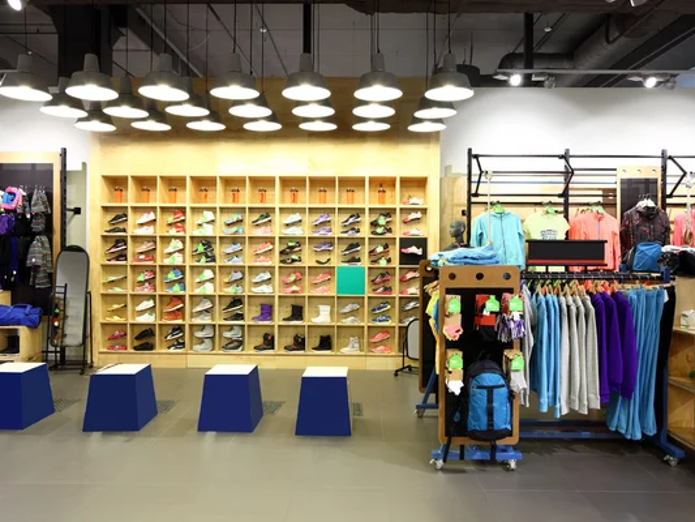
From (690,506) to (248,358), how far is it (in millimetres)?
5043

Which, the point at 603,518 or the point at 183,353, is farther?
the point at 183,353

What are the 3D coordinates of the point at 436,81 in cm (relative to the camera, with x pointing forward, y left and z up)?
(428, -76, 154)

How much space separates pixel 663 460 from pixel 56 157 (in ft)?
24.1

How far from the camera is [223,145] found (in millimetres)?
6731

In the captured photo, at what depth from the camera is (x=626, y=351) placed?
3.49 meters

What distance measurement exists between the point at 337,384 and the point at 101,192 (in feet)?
15.1

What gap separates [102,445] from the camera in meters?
3.85

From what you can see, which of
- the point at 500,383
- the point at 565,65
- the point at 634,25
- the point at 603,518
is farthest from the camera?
the point at 565,65

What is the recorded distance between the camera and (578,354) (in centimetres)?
350

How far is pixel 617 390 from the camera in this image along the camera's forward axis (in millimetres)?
3519

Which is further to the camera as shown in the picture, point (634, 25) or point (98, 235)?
point (98, 235)

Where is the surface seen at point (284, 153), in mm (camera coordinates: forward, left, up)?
(6703, 833, 1436)

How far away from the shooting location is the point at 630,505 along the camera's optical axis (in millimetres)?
2897

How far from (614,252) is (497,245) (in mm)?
1458

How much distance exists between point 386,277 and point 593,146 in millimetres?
3329

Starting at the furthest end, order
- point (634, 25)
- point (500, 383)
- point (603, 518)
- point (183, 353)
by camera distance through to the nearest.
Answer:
point (183, 353), point (634, 25), point (500, 383), point (603, 518)

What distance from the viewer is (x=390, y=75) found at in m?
4.17

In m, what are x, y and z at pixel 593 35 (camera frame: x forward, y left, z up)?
(7.23, -3.61, 3.29)

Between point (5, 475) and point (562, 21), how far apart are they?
8.34 metres

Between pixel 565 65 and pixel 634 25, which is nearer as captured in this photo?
pixel 634 25

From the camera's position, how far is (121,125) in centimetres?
667

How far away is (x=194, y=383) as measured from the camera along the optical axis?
5.78 metres
